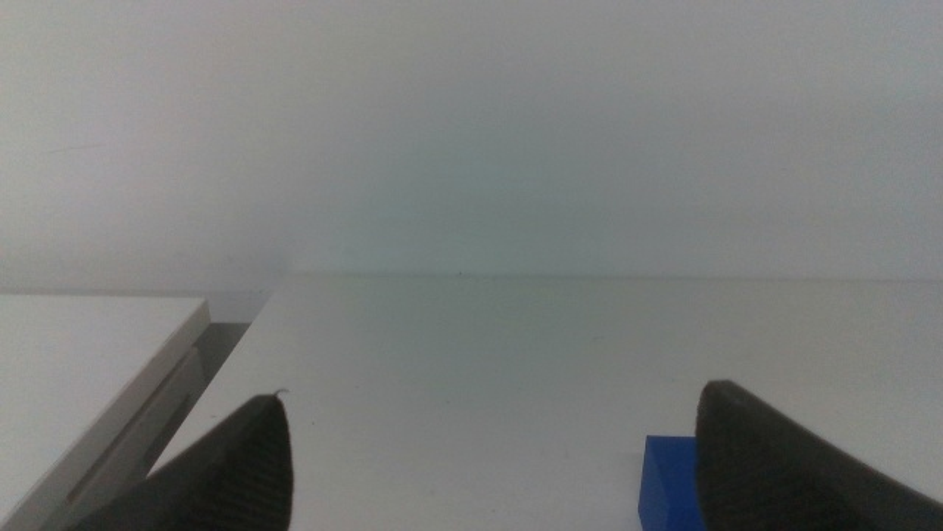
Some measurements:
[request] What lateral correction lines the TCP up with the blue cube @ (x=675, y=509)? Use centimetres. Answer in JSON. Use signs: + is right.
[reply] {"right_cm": 9.1}
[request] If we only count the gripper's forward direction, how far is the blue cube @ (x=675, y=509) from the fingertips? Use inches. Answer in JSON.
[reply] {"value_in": 5.9}
